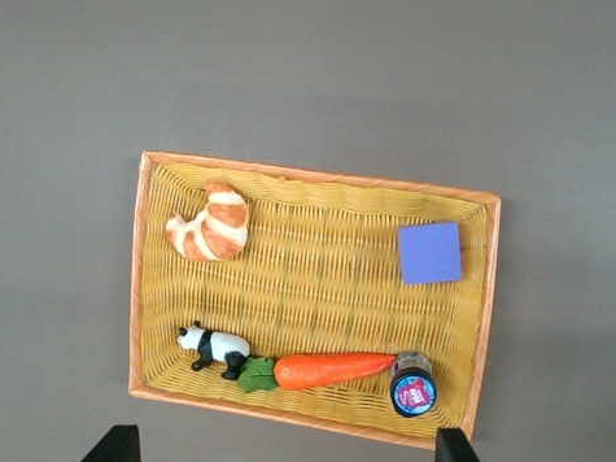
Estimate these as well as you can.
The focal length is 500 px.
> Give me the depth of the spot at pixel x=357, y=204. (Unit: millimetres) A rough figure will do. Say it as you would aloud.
five hundred seventy-six millimetres
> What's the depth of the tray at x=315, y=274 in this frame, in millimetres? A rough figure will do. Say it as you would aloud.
six hundred three millimetres
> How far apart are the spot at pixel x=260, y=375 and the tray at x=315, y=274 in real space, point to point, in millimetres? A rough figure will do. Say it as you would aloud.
one hundred thirty-six millimetres
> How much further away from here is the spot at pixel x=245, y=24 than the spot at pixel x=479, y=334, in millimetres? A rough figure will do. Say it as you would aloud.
ninety-nine millimetres
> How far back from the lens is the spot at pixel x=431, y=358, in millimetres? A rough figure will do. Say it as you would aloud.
five hundred seventy-seven millimetres
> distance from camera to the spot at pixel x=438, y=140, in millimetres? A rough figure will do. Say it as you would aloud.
five hundred eighty-two millimetres
